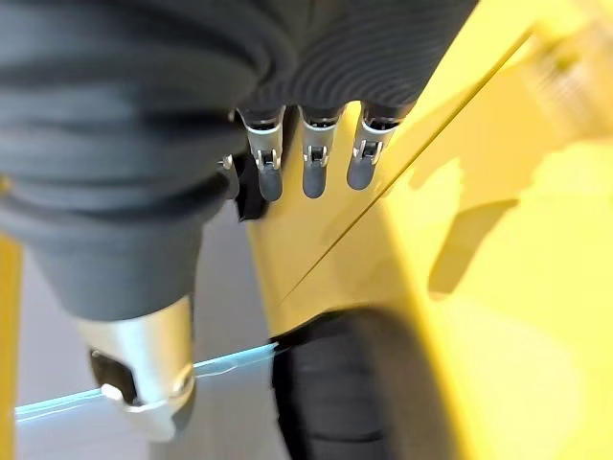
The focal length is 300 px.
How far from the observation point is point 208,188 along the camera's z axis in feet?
0.208

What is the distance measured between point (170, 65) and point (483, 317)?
251 mm

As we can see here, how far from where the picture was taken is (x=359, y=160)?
0.523 ft

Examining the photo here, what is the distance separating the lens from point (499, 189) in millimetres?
201

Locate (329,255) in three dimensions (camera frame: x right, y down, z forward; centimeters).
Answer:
(5.5, 1.5, 43.4)

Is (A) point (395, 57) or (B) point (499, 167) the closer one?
(A) point (395, 57)

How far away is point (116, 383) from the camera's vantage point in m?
0.094

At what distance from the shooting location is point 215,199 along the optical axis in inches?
2.62

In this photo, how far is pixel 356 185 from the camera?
0.178 metres

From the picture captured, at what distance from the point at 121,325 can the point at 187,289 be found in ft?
0.060

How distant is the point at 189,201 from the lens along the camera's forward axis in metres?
0.062

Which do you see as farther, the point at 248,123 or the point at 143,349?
the point at 248,123

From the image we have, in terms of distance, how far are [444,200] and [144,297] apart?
234 mm

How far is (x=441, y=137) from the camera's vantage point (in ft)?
0.771

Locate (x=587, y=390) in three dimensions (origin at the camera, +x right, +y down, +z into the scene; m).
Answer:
(0.167, 0.082, 0.168)

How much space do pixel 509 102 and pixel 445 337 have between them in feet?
0.589

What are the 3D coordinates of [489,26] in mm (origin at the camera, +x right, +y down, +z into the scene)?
(124, -137, 189)

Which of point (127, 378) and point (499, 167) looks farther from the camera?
point (499, 167)

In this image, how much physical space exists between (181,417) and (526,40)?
26.0 cm

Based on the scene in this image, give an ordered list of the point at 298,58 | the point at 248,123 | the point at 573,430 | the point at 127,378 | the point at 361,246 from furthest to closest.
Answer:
the point at 361,246 > the point at 573,430 > the point at 248,123 > the point at 127,378 > the point at 298,58

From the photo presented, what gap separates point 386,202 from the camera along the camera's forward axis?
30.1cm

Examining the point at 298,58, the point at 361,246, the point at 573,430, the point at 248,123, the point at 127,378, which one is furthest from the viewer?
the point at 361,246
